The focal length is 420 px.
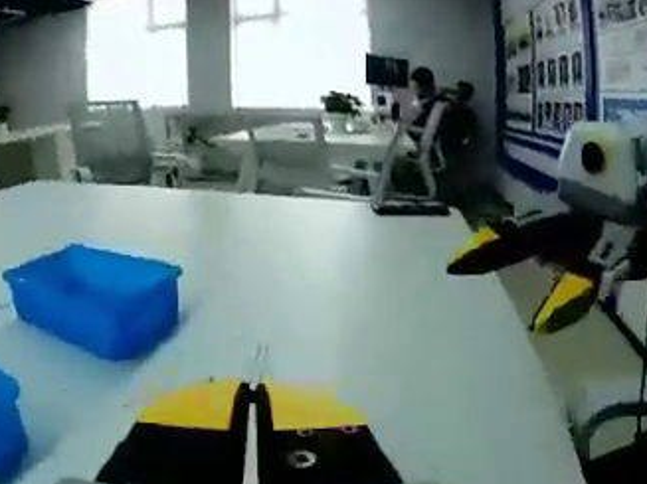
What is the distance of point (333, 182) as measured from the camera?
2.04 meters

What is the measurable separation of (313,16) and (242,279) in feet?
15.05

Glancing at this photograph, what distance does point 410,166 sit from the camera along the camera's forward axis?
8.001 feet

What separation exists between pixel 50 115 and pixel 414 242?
5.79m

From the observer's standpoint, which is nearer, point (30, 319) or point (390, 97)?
point (30, 319)

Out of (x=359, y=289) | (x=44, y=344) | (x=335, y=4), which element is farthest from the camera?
(x=335, y=4)

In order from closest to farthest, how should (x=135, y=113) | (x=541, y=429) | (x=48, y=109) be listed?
(x=541, y=429) < (x=135, y=113) < (x=48, y=109)

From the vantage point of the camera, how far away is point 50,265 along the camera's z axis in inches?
15.74

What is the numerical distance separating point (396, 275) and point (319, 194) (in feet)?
3.27

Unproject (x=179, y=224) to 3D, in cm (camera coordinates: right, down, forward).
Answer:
(-25.7, -2.9, 71.4)

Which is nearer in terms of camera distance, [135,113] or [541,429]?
[541,429]

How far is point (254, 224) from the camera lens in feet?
2.42

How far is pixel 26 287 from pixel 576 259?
0.47 meters

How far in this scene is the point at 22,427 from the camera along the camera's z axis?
205 millimetres

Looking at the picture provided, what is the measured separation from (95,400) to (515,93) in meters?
4.03

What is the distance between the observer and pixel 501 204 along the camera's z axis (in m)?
4.06

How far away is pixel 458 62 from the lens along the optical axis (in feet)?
13.77

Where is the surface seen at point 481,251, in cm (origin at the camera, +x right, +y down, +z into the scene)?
(11.4, 0.9, 28.5)

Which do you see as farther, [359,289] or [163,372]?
[359,289]

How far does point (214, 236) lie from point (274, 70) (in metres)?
4.33

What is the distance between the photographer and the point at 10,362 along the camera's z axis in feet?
0.94

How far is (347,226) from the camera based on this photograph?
75.6cm

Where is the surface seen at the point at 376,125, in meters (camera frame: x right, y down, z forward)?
(0.470, -0.962, 3.403)
